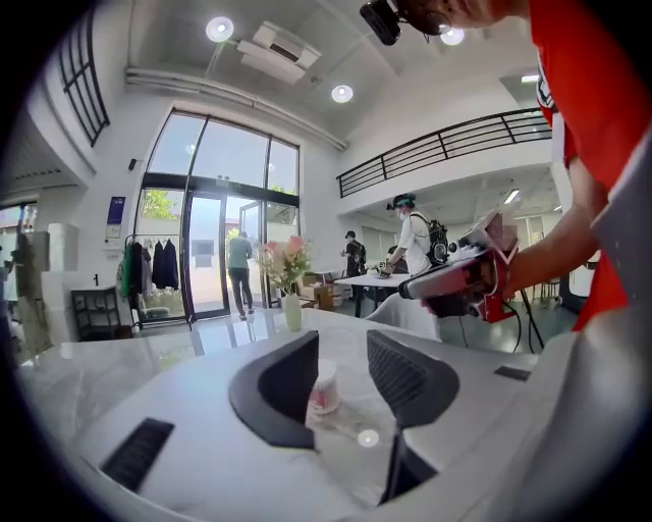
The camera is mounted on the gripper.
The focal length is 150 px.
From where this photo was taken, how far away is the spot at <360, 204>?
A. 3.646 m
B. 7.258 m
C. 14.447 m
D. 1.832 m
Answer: A.
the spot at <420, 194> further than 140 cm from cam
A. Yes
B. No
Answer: A.
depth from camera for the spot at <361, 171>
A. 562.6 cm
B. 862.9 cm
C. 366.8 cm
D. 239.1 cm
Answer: C.
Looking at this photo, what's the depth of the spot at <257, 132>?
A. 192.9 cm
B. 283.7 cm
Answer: B.
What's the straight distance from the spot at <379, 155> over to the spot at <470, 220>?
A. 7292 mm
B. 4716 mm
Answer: B.
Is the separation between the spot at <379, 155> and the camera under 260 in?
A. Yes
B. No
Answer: A.
